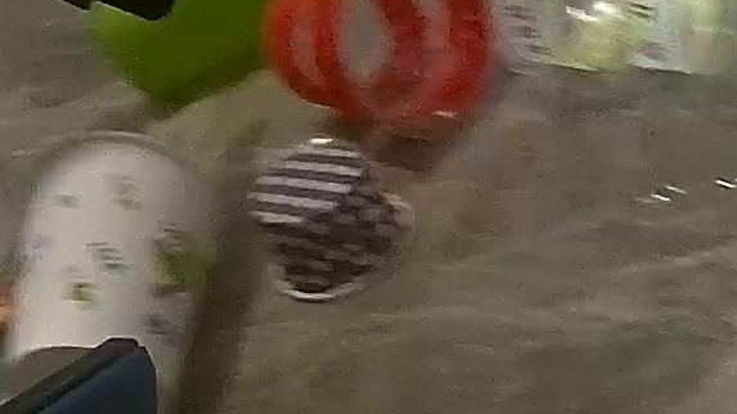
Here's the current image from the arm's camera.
Going by the photo, to move the white printed paper cup at (107,255) to where the dark dotted paper cup at (326,216) is, would you go right or left?
[1] right [2] left
[1] right
Is the dark dotted paper cup at (326,216) too wide to fit in a gripper that opens to 2.7 inches?
[1] Yes [2] No
[2] No
